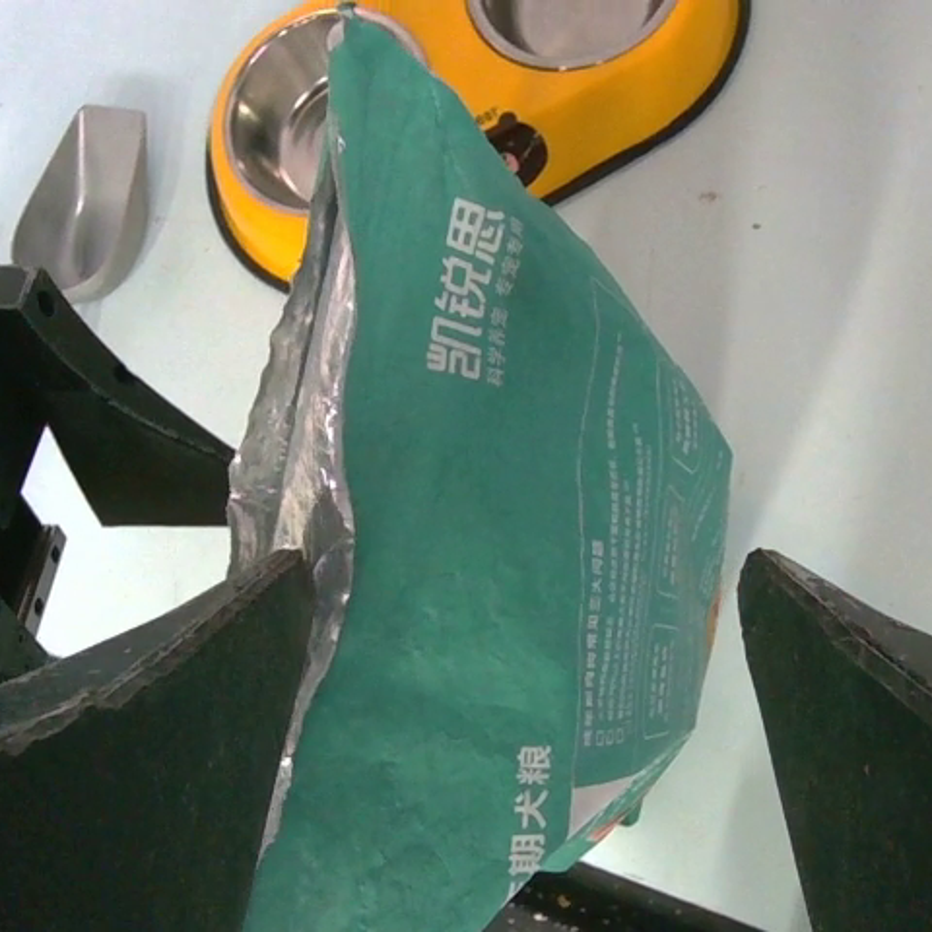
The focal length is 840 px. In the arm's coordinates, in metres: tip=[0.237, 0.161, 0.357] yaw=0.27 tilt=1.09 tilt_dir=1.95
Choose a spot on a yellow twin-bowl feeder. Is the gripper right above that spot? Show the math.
Yellow twin-bowl feeder: pixel (579, 76)
Going straight down, the gripper lands at: (575, 583)
Error right in the image: about -0.030 m
Error up in the image: about 0.308 m
Image right, in the arm's axes = (cos(yaw), sin(yaw)) = (cos(0.27), sin(0.27)) = (0.964, 0.267)
Image up, in the arm's axes = (-sin(yaw), cos(yaw)) = (-0.267, 0.964)
Move = error right * image right + error up * image up = -0.030 * (0.964, 0.267) + 0.308 * (-0.267, 0.964) = (-0.111, 0.289) m
New position = tip + move = (0.237, 0.161) + (-0.111, 0.289) = (0.126, 0.450) m
Length of the move = sqrt((-0.111)^2 + 0.289^2) = 0.310 m
Lined up (within 0.02 m)? 0.310 >= 0.02, so no
